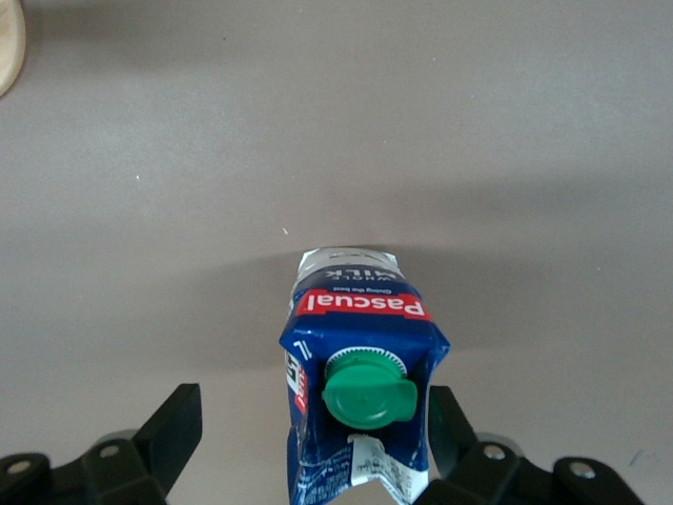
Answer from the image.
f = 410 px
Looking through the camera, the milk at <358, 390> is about 15.2 centimeters away.
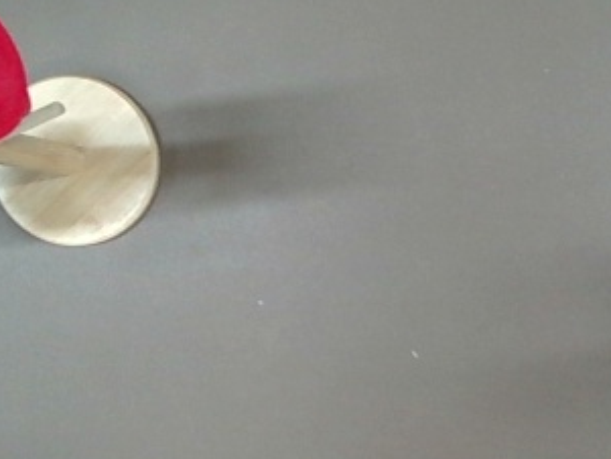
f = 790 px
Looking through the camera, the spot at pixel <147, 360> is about 62.5 centimeters away.
